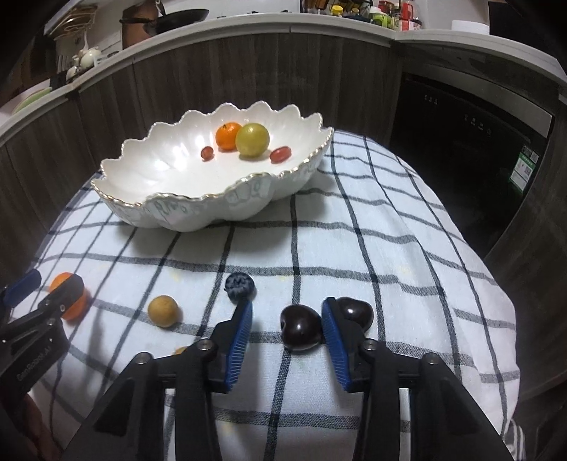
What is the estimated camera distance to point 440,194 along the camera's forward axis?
1.612ft

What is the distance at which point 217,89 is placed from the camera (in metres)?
0.605

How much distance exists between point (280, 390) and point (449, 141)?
62.8 centimetres

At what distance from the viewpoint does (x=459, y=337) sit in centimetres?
10.5

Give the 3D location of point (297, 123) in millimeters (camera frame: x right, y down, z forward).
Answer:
(14, -170, 273)

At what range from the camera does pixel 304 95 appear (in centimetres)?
64.4

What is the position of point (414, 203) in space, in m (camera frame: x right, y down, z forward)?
(0.149, -0.048, 0.222)

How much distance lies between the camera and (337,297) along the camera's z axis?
151mm

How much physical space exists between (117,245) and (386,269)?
26.6 centimetres

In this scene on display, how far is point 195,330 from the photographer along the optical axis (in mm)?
133

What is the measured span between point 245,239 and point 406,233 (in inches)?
5.87

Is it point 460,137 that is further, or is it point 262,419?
point 460,137

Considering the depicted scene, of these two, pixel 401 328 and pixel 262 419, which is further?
pixel 401 328

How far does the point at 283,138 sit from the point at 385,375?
0.305m

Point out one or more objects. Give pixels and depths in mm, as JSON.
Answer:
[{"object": "blueberry", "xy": [240, 284], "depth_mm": 146}, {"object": "dark cherry", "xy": [301, 328], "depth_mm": 116}]

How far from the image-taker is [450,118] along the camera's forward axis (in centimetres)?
37.1

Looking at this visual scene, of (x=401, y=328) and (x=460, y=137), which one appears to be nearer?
(x=401, y=328)

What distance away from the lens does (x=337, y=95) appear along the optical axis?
0.641 meters
